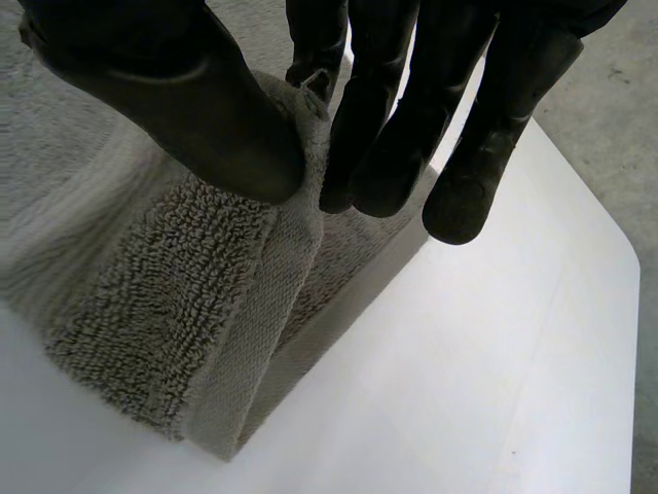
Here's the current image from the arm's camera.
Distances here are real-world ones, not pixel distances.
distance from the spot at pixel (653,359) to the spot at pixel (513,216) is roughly 458 millimetres
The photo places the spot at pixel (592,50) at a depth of 521 millimetres.
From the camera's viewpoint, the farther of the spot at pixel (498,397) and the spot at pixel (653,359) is the spot at pixel (653,359).
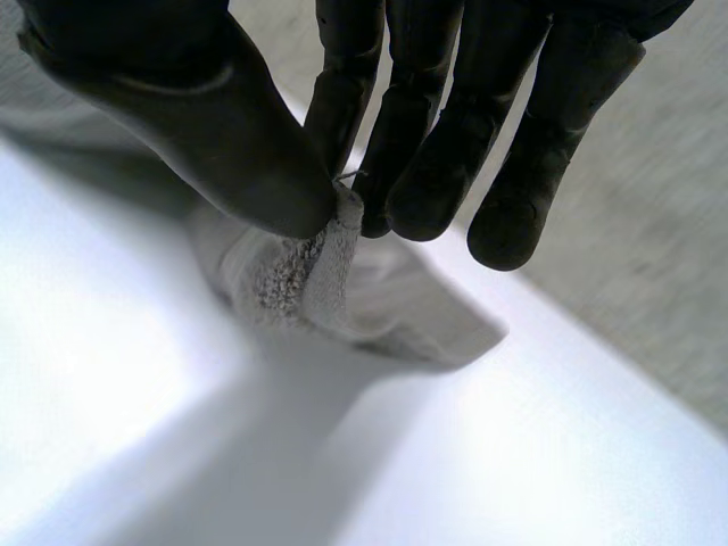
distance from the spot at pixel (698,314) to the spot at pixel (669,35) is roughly 325 millimetres
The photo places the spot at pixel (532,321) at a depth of 534 millimetres.
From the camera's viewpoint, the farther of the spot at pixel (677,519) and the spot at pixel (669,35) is the spot at pixel (669,35).
